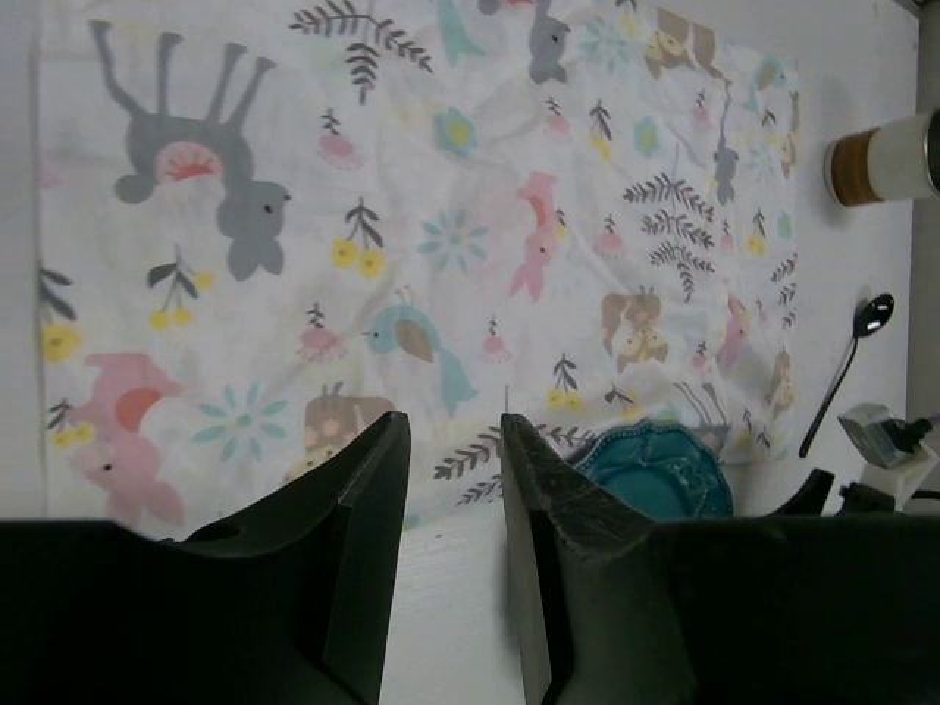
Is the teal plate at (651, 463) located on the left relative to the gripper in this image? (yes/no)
no
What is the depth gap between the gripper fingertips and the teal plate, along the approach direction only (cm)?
11.7
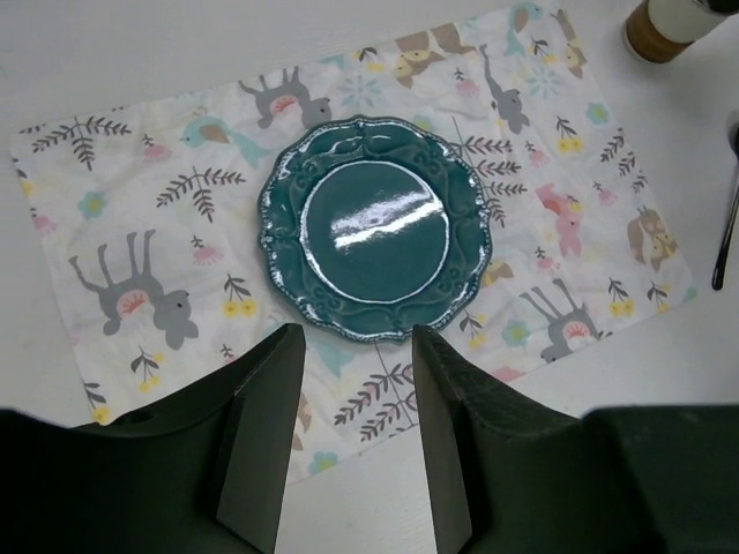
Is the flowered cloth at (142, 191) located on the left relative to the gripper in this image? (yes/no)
yes
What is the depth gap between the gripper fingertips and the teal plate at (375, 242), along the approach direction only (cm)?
20.0
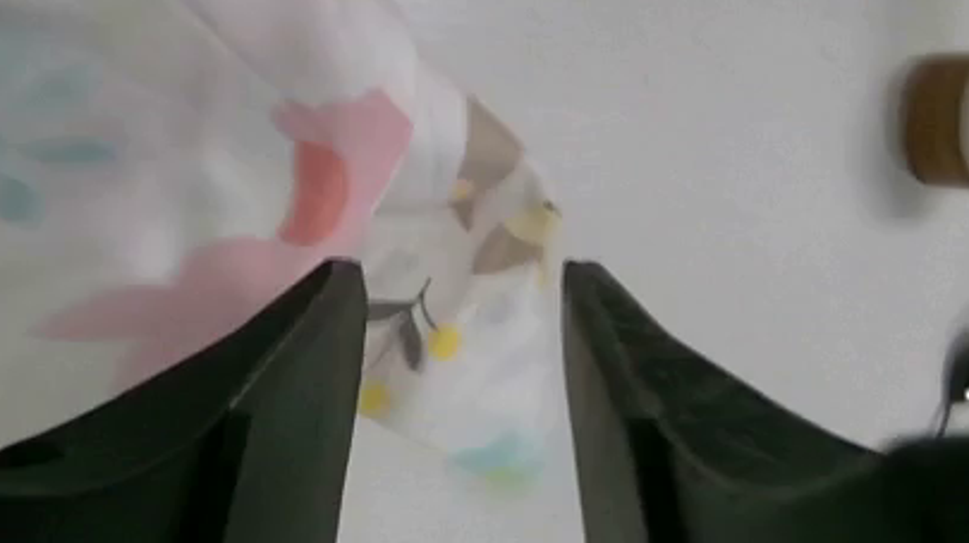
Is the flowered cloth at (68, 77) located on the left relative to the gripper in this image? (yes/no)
yes
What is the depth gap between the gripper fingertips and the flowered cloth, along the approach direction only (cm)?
8.6
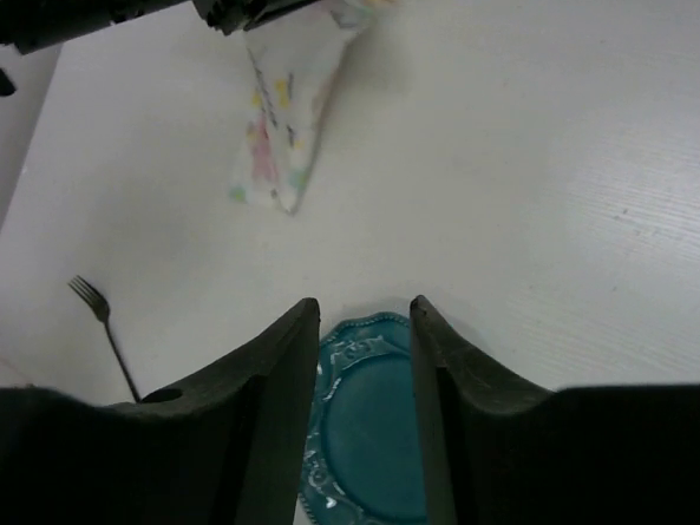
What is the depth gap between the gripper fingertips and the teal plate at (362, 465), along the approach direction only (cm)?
3.0
